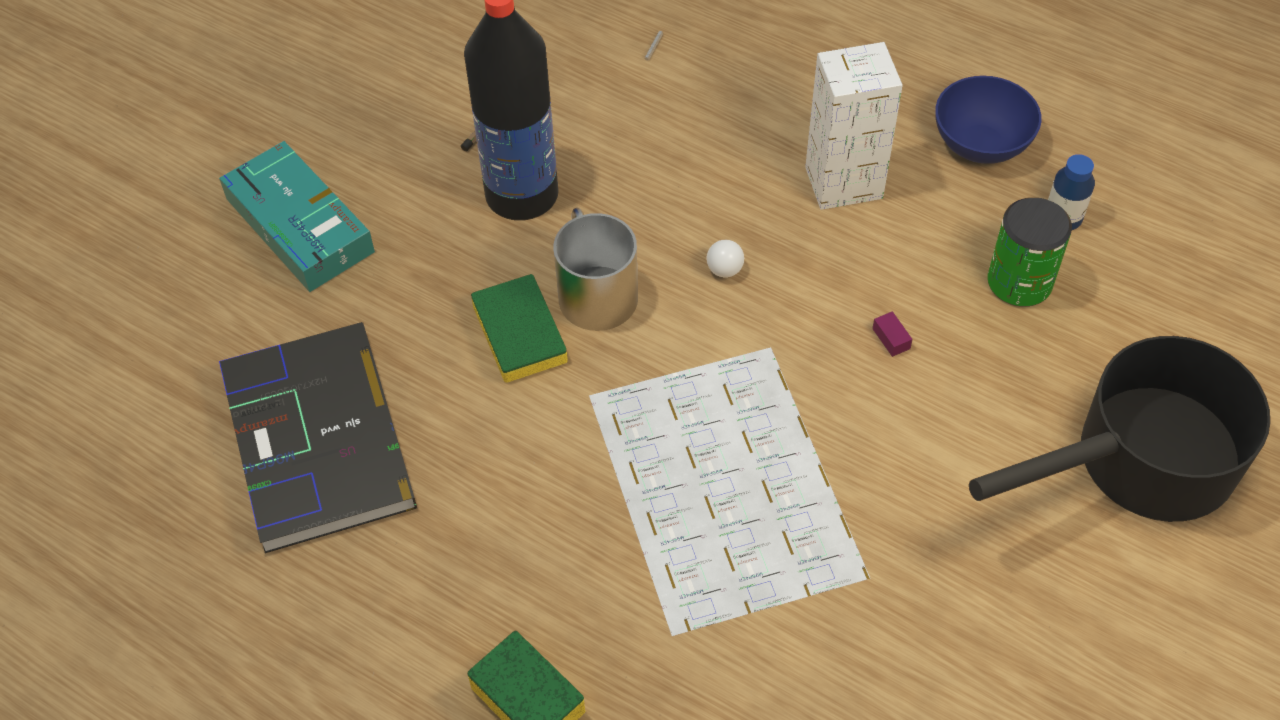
Query: How much distance separates the camera from the bowl at (987, 118)?
(A) 4.5 ft
(B) 6.4 ft
(C) 9.0 ft
Result: B
Query: Checking: how far is the bottle at (1074, 188) from my camera right now?
(A) 5.9 ft
(B) 3.8 ft
Result: A
Query: Report the point-to-point distance between the can at (1029, 251) and the mug at (594, 257).
(A) 1.6 ft
(B) 2.5 ft
(C) 3.9 ft
(D) 1.0 ft
Result: A
Query: What depth does the camera see the point at (1207, 283) at?
(A) 5.9 ft
(B) 9.0 ft
(C) 3.9 ft
Result: A
